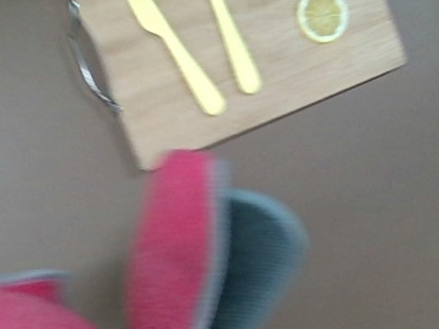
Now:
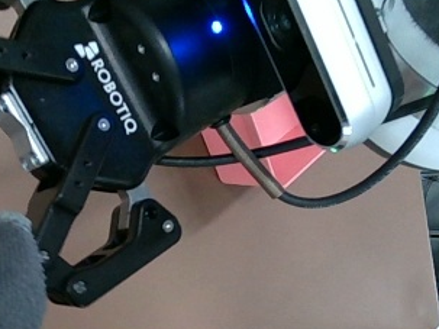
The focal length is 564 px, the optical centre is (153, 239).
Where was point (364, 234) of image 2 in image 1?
out of view
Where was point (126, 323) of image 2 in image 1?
out of view
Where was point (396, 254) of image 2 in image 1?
out of view
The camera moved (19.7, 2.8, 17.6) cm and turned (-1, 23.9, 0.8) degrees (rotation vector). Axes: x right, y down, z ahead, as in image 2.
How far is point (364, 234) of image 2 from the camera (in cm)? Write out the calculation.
In image 1: out of view, so can't triangulate
Depth ≈ 104.4 cm
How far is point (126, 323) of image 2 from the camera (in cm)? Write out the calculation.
In image 1: out of view, so can't triangulate
Depth ≈ 68.4 cm
